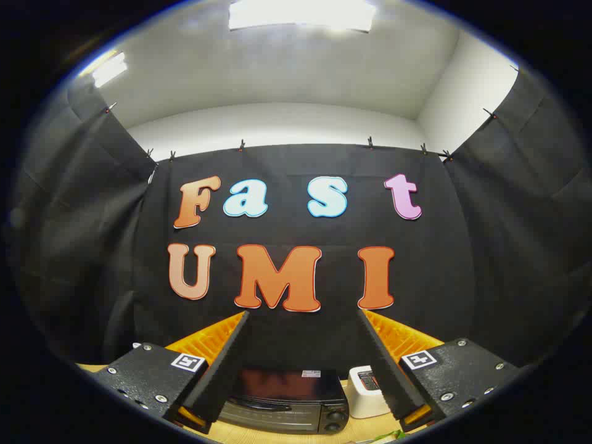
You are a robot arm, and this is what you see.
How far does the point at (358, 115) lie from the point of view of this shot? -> 89.8 inches
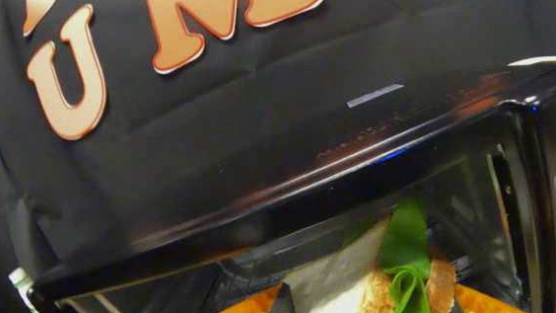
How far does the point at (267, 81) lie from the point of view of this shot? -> 21.9 inches
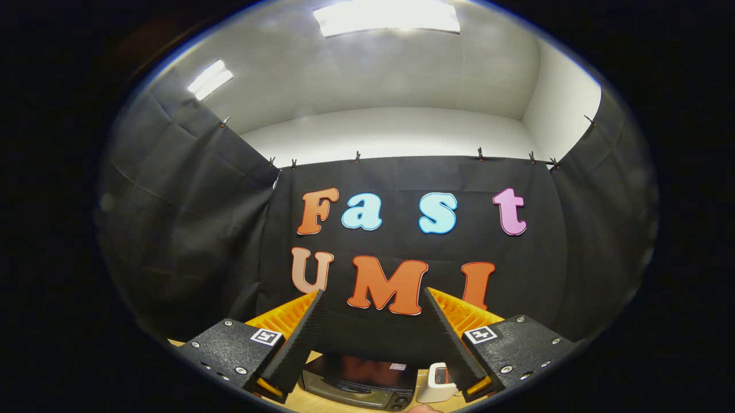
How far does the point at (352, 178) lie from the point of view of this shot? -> 44.8 inches
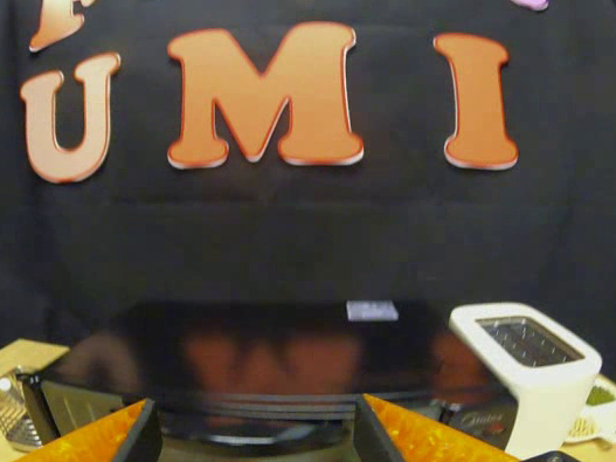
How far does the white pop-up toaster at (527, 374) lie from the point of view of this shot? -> 10.0 inches
